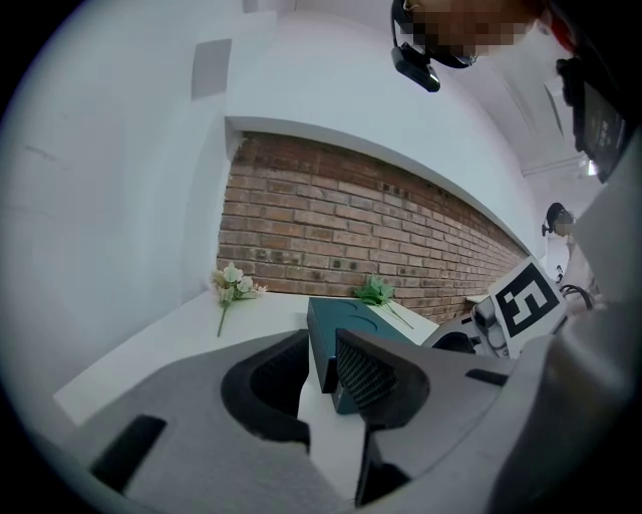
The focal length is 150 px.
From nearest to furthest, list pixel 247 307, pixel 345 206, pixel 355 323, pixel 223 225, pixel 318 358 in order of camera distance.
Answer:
pixel 318 358
pixel 355 323
pixel 247 307
pixel 223 225
pixel 345 206

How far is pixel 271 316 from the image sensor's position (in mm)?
390

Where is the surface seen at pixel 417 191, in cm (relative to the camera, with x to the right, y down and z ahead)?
(55.3, -37.0, 73.5)

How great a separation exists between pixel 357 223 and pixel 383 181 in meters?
0.277

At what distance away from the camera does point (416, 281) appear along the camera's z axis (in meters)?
0.753

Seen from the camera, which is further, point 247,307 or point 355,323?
point 247,307

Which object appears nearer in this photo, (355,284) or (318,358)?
(318,358)

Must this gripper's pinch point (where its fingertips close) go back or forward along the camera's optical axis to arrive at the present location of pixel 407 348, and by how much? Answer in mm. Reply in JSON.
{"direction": "back", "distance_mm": 45}

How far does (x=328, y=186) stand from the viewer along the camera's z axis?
63.1 centimetres

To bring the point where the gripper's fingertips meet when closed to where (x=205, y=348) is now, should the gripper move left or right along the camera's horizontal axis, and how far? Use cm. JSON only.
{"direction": "left", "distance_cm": 21.5}

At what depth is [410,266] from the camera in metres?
0.739

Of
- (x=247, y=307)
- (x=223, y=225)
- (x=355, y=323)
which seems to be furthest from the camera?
(x=223, y=225)

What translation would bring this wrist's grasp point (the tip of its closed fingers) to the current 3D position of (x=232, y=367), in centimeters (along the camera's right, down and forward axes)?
(-4.9, -0.1, -5.5)

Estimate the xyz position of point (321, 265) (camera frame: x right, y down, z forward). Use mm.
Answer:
(4, 40, 638)

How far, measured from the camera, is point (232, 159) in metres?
0.533

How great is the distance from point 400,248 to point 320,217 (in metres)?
0.439

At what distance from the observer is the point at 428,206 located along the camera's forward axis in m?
0.757

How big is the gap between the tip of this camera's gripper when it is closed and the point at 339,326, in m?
0.167

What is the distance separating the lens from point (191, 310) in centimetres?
31.4

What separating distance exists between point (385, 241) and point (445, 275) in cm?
54.1

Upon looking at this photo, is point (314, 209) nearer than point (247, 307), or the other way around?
point (247, 307)

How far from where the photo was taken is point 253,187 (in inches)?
22.28

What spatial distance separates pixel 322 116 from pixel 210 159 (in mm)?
441

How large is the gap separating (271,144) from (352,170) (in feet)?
1.286

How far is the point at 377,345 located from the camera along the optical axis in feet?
0.249

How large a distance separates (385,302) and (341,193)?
516mm

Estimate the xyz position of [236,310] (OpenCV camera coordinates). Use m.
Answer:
(-0.237, 0.154, 0.380)
